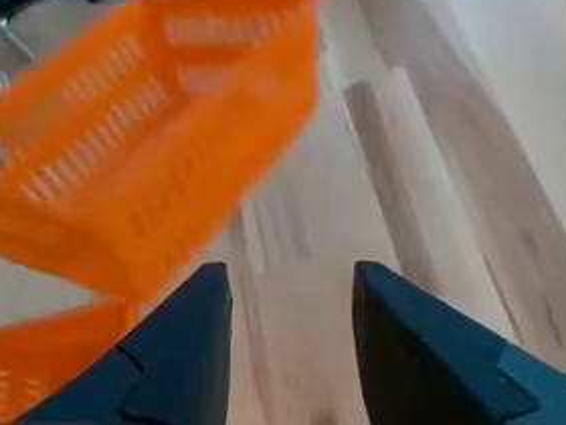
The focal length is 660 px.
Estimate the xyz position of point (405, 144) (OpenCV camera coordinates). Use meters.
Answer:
(0.077, -0.043, 0.423)

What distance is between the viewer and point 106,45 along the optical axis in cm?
27.5

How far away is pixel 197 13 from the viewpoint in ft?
0.914

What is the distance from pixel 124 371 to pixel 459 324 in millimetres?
42

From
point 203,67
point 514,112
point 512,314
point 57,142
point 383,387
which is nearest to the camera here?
point 383,387

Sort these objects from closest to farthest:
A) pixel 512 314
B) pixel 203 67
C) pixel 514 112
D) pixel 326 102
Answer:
pixel 203 67 < pixel 512 314 < pixel 514 112 < pixel 326 102

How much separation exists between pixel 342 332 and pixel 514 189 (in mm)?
128

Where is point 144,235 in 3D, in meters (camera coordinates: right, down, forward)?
(-0.046, 0.007, 0.213)

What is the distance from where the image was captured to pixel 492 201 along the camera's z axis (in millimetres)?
386

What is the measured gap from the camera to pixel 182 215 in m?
0.223

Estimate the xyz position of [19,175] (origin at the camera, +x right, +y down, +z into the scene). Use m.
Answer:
(-0.101, -0.014, 0.244)

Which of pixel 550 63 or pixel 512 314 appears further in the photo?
pixel 550 63

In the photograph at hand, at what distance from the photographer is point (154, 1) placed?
0.940 ft

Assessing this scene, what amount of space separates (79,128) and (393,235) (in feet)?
0.674

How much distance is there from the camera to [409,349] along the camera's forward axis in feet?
0.269

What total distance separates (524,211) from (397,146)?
88 millimetres

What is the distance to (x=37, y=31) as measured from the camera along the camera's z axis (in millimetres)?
598

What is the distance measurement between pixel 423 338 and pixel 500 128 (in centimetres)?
35.1

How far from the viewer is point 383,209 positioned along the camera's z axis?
40.7cm

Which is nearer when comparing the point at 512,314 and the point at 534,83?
the point at 512,314

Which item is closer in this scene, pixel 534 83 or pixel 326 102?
pixel 534 83

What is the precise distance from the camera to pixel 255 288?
0.414 meters

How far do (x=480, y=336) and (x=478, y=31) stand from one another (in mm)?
402
